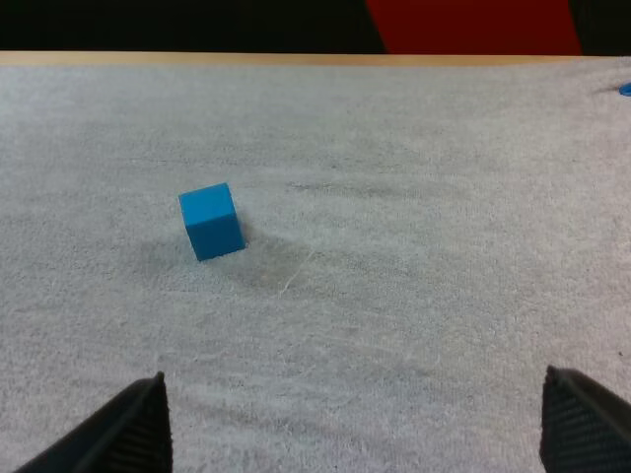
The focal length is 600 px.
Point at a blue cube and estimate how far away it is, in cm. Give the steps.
Location: (212, 222)
Endpoints: (201, 188), (221, 255)
Size in pixels = √((221 − 201)² + (255 − 188)²) = 70 px
Actual size ≈ 5.6 cm
Distance from the camera = focal length × actual size ÷ size in pixels = 600 × 5.6 ÷ 70 = 48.0 cm
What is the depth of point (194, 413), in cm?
37.7
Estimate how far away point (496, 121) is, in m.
0.585
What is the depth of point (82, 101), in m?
0.703
